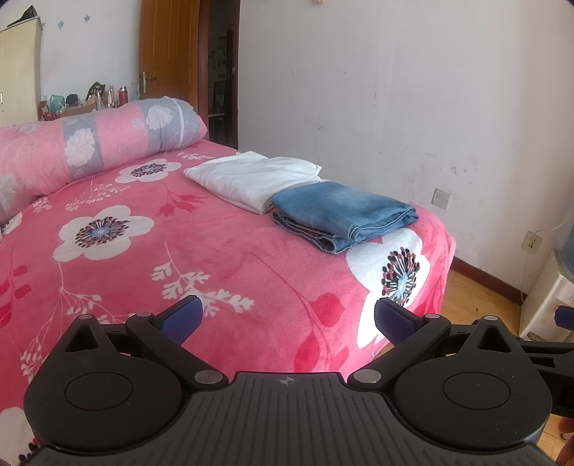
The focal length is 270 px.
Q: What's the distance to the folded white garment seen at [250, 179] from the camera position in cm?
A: 66 centimeters, roughly.
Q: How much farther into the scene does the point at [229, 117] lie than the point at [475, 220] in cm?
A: Something like 111 centimeters.
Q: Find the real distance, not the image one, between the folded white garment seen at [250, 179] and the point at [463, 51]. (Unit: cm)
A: About 115 centimeters, straight-line.
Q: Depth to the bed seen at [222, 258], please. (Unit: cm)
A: Depth: 47 centimeters.
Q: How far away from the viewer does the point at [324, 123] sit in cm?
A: Somewhere near 152 centimeters.
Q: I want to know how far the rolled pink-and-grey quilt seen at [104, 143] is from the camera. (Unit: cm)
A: Somewhere near 72 centimeters.
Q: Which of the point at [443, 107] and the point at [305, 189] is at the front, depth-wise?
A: The point at [305, 189] is closer.
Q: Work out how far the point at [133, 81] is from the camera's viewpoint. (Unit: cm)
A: The camera is 167 centimeters from the point at [133, 81].
